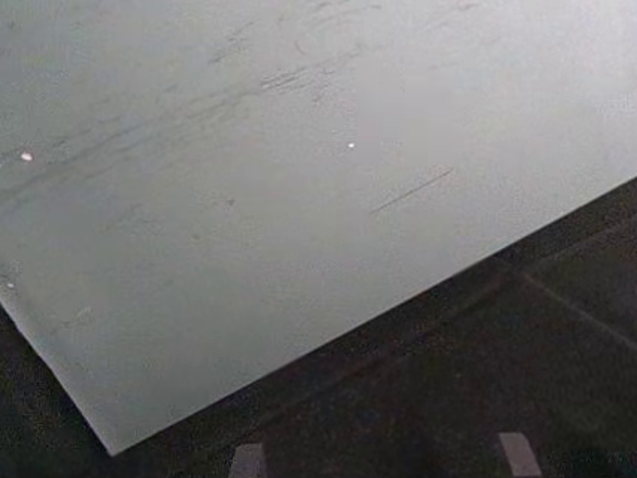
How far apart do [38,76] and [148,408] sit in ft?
1.305

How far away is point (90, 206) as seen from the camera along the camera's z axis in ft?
2.103

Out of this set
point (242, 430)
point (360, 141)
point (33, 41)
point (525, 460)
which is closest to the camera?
point (525, 460)

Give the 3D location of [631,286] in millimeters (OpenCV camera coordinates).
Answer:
(196, 29, 354)

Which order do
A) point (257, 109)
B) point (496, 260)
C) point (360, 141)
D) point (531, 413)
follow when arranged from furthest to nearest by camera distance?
point (360, 141) > point (257, 109) > point (496, 260) > point (531, 413)

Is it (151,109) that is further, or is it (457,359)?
(151,109)

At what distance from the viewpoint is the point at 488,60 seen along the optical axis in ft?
2.320

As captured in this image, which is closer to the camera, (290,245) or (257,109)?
(257,109)

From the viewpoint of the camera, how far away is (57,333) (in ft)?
2.213

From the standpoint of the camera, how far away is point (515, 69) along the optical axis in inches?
28.36

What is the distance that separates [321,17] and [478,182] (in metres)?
0.291

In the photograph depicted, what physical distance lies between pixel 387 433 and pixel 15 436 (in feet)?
1.453

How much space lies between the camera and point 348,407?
363 mm

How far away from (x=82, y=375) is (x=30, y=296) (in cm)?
11.2

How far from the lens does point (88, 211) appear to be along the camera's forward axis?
642mm

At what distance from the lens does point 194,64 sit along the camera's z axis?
2.047ft

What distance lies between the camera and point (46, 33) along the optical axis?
1.908 ft

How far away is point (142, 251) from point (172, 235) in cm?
3.7

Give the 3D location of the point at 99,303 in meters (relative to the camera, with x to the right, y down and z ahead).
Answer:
(-0.244, 0.072, 0.676)

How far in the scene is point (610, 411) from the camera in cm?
28.7

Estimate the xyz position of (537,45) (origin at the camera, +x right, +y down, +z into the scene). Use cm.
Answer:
(27.7, -24.4, 71.8)

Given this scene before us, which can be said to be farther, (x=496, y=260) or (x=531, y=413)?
(x=496, y=260)

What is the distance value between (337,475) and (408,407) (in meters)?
0.056
